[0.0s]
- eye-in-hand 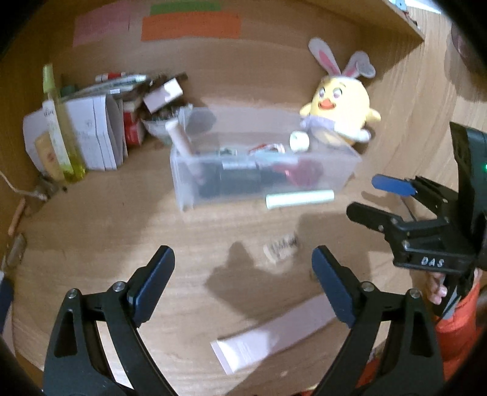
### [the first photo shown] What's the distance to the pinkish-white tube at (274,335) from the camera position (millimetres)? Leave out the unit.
126

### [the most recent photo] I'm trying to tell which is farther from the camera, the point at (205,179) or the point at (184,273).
point at (205,179)

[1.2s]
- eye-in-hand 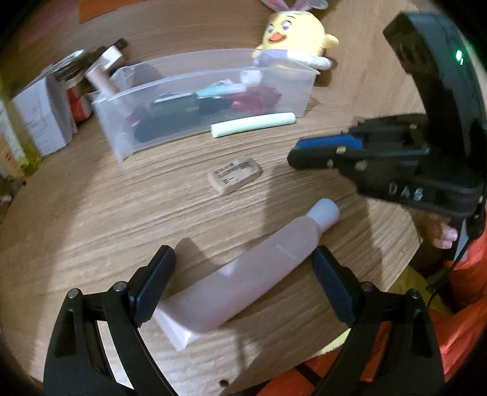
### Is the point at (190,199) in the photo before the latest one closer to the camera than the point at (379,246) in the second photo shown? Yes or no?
No.

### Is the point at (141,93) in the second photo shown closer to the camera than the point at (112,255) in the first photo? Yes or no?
Yes.

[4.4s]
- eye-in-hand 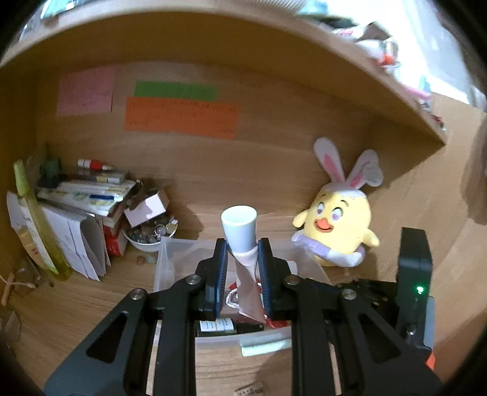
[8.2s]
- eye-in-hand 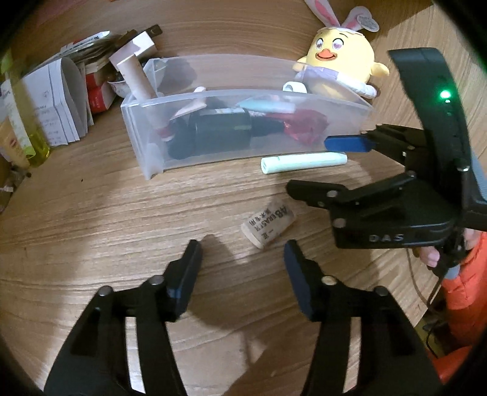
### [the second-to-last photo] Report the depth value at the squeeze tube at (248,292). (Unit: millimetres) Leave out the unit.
107

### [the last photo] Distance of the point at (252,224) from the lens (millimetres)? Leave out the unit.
138

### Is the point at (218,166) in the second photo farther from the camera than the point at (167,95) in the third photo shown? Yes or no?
No.

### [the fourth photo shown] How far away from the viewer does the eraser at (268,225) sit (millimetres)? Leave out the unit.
137

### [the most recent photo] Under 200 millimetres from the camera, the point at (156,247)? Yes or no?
Yes.

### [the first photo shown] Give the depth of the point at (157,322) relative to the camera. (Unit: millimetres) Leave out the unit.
128

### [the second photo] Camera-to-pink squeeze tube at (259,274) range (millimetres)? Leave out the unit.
104

